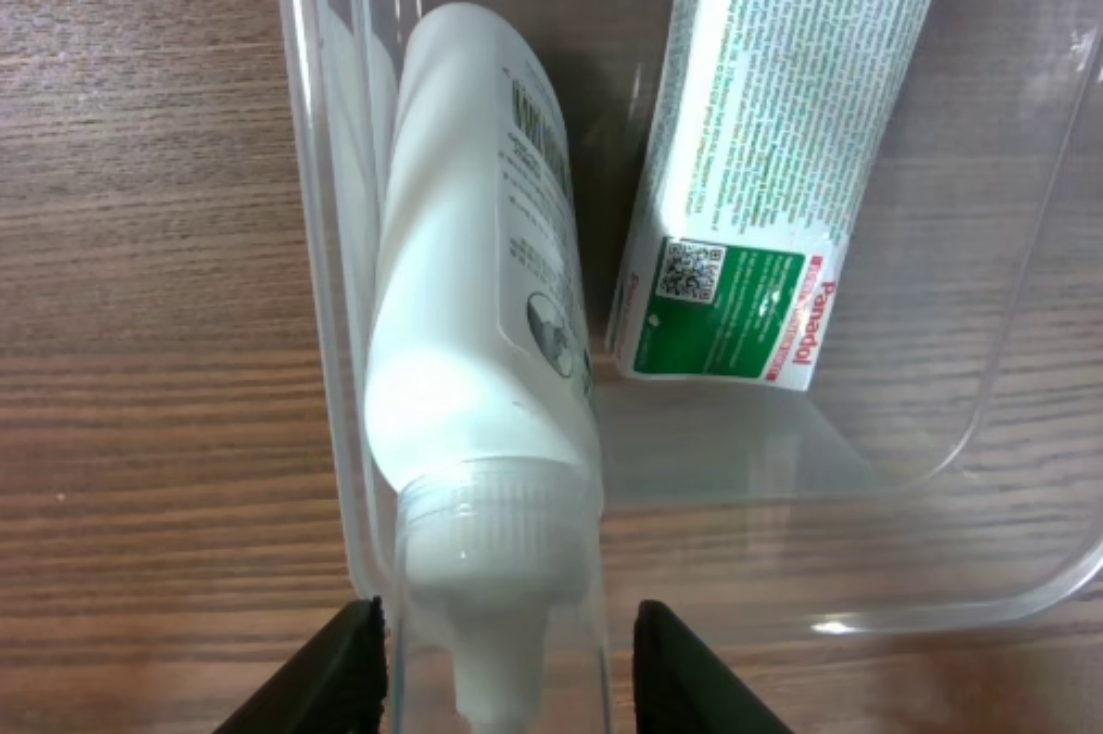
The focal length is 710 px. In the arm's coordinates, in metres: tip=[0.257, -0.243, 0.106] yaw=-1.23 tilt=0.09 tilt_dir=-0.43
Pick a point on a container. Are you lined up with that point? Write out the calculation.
Container: pixel (906, 500)
Going straight down, the gripper lands at: (508, 635)
Offset right in the image ~ 0.138 m
Offset up in the image ~ -0.055 m (as if seen from straight overhead; perspective puts the point's pixel above the landing spot)
Image right, in the arm's axes = (cos(yaw), sin(yaw)) = (cos(-1.23), sin(-1.23)) = (0.334, -0.942)
Image up, in the arm's axes = (-sin(yaw), cos(yaw)) = (0.942, 0.334)
Move = offset right * image right + offset up * image up = 0.138 * (0.334, -0.942) + (-0.055) * (0.942, 0.334) = (-0.006, -0.148) m
New position = tip + move = (0.257, -0.243) + (-0.006, -0.148) = (0.251, -0.391) m
Length of the move = sqrt((-0.006)**2 + (-0.148)**2) = 0.148 m
Lined up (within 0.02 m)? 0.148 >= 0.02, so no
